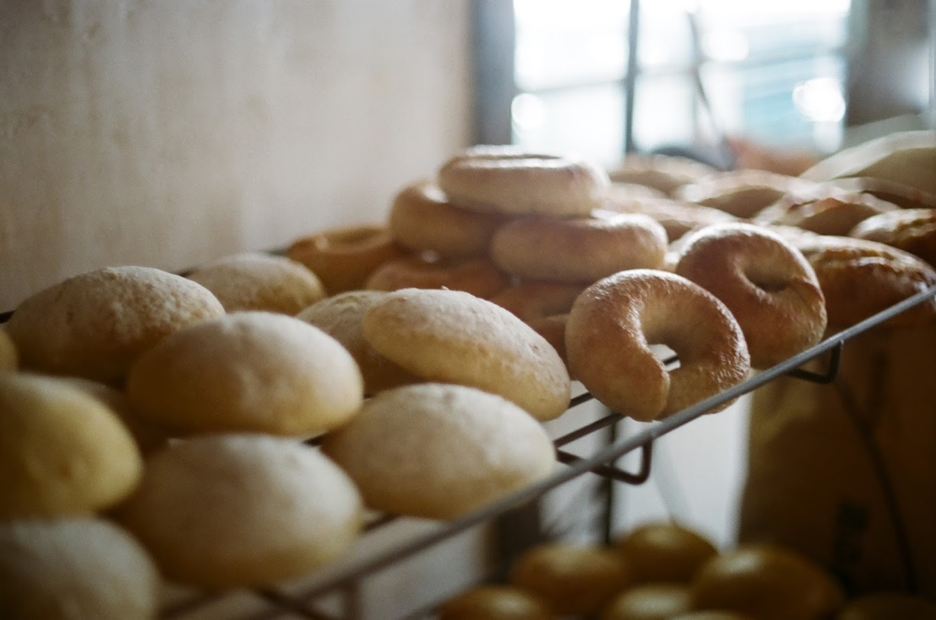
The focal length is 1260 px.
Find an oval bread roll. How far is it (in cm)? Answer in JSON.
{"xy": [242, 510], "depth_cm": 51.0}
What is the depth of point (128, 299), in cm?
63.2
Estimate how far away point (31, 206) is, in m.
0.807
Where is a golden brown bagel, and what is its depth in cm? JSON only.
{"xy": [644, 323], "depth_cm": 70.8}
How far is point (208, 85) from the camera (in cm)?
90.6
